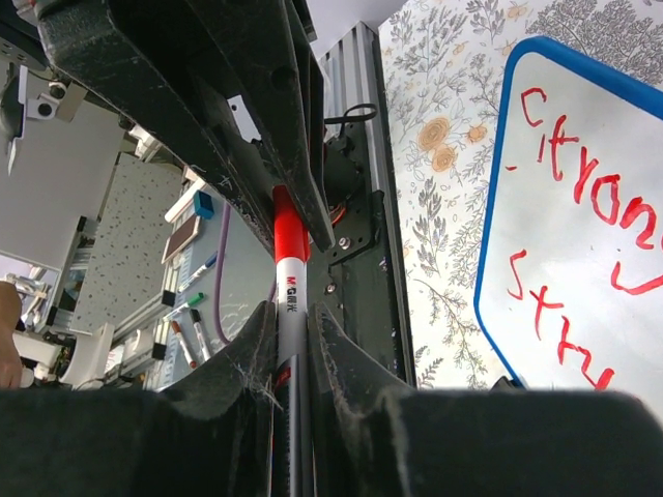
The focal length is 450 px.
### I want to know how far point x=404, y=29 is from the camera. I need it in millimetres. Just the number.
608

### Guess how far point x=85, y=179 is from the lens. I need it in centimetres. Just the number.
225.8

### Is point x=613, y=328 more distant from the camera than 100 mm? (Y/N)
Y

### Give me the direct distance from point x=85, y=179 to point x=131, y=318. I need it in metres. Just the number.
1.674

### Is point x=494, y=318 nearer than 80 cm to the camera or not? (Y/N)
Y

